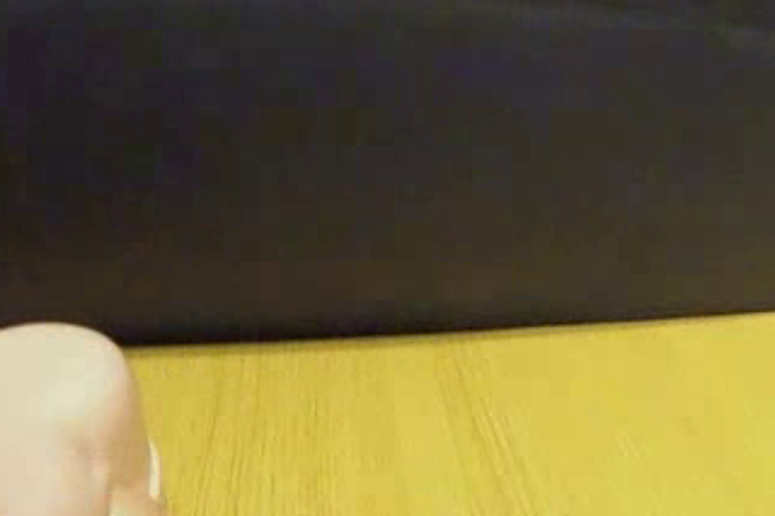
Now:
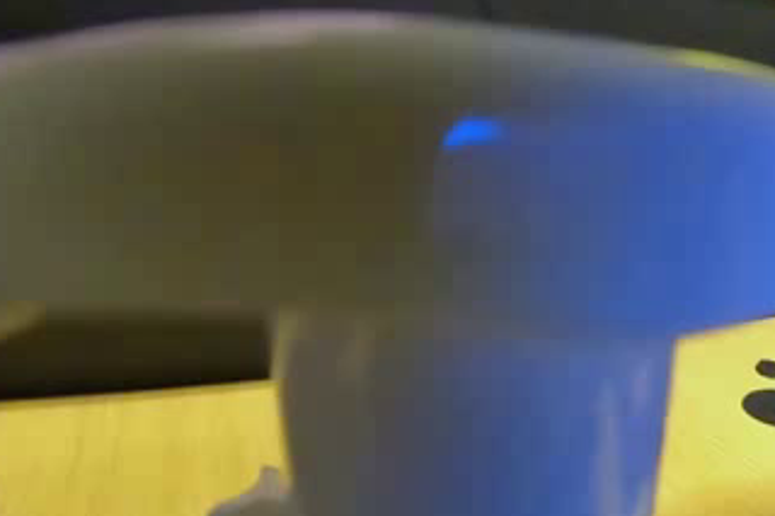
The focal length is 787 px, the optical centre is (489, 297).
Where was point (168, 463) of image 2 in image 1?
[311, 421]
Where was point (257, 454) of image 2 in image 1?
[407, 416]
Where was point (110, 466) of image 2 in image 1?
[252, 431]
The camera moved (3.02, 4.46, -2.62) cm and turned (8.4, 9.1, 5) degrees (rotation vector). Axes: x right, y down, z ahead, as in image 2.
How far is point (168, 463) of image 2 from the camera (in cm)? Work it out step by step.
Match in image 1: (311, 421)
Lens distortion: too large to triangulate
Estimated depth ≈ 39.0 cm
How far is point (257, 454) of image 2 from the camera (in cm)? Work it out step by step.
Match in image 1: (407, 416)
Lens distortion: too large to triangulate
Estimated depth ≈ 41.2 cm
